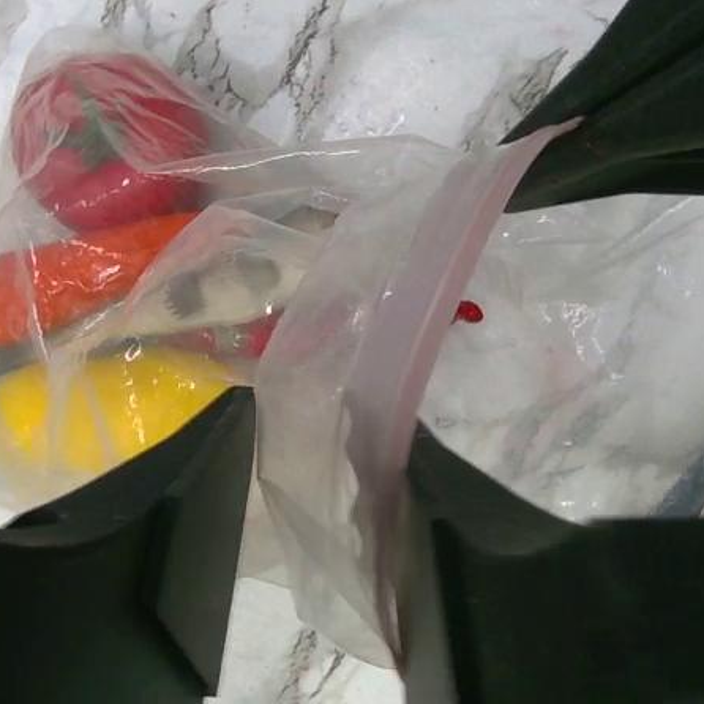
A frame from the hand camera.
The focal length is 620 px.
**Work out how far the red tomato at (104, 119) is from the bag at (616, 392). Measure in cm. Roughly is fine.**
29 cm

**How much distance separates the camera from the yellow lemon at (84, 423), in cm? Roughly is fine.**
26 cm

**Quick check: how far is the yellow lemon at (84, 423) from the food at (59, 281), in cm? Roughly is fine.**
6 cm

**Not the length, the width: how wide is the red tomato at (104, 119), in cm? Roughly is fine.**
8 cm

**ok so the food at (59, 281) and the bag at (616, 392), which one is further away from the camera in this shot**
the bag

